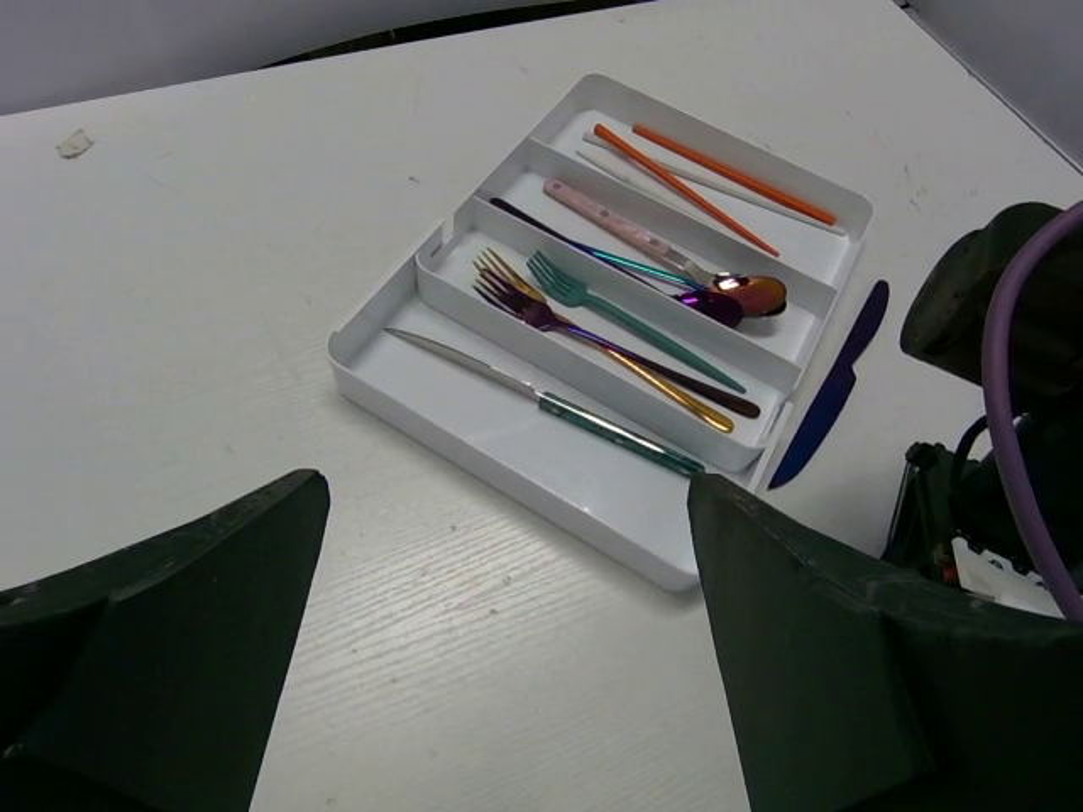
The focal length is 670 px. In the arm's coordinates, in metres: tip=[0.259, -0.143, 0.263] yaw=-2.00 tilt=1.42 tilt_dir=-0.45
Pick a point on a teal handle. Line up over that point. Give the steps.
Teal handle: at (554, 405)
Going straight down, the gripper lands at: (468, 673)
Gap right in the image ≈ 0.047 m
Gap up in the image ≈ 0.166 m
Image right, in the arm's axes = (cos(yaw), sin(yaw)) = (cos(-2.00), sin(-2.00)) = (-0.416, -0.909)
Image up, in the arm's axes = (-sin(yaw), cos(yaw)) = (0.909, -0.416)
Move = gap right × image right + gap up × image up = 0.047 × (-0.416, -0.909) + 0.166 × (0.909, -0.416) = (0.131, -0.112) m
New position = tip + move = (0.259, -0.143) + (0.131, -0.112) = (0.390, -0.255) m
Distance to move = √(0.131² + (-0.112)²) = 0.172 m
Lined up to begin with (within 0.02 m)? 0.172 ≥ 0.02, so no
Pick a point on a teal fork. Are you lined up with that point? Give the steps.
Teal fork: at (569, 291)
Going straight down, the gripper lands at: (468, 673)
Gap right in the image ≈ 0.060 m
Gap up in the image ≈ 0.262 m
Image right, in the arm's axes = (cos(yaw), sin(yaw)) = (cos(-2.00), sin(-2.00)) = (-0.416, -0.909)
Image up, in the arm's axes = (-sin(yaw), cos(yaw)) = (0.909, -0.416)
Move = gap right × image right + gap up × image up = 0.060 × (-0.416, -0.909) + 0.262 × (0.909, -0.416) = (0.213, -0.164) m
New position = tip + move = (0.259, -0.143) + (0.213, -0.164) = (0.472, -0.307) m
Distance to move = √(0.213² + (-0.164)²) = 0.269 m
Lined up (within 0.02 m)? 0.269 ≥ 0.02, so no
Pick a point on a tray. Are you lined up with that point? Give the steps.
Tray: at (621, 503)
Going straight down, the gripper lands at: (468, 673)
Gap right in the image ≈ 0.091 m
Gap up in the image ≈ 0.102 m
Image right, in the arm's axes = (cos(yaw), sin(yaw)) = (cos(-2.00), sin(-2.00)) = (-0.416, -0.909)
Image up, in the arm's axes = (-sin(yaw), cos(yaw)) = (0.909, -0.416)
Move = gap right × image right + gap up × image up = 0.091 × (-0.416, -0.909) + 0.102 × (0.909, -0.416) = (0.055, -0.125) m
New position = tip + move = (0.259, -0.143) + (0.055, -0.125) = (0.314, -0.268) m
Distance to move = √(0.055² + (-0.125)²) = 0.137 m
Lined up (within 0.02 m)? 0.137 ≥ 0.02, so no
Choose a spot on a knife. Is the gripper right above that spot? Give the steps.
Knife: at (833, 396)
Going straight down, the gripper lands at: (468, 673)
Gap right in the image ≈ 0.249 m
Gap up in the image ≈ 0.188 m
Image right, in the arm's axes = (cos(yaw), sin(yaw)) = (cos(-2.00), sin(-2.00)) = (-0.416, -0.909)
Image up, in the arm's axes = (-sin(yaw), cos(yaw)) = (0.909, -0.416)
Move = gap right × image right + gap up × image up = 0.249 × (-0.416, -0.909) + 0.188 × (0.909, -0.416) = (0.067, -0.305) m
New position = tip + move = (0.259, -0.143) + (0.067, -0.305) = (0.326, -0.448) m
Distance to move = √(0.067² + (-0.305)²) = 0.312 m
Lined up (within 0.02 m)? 0.312 ≥ 0.02, so no
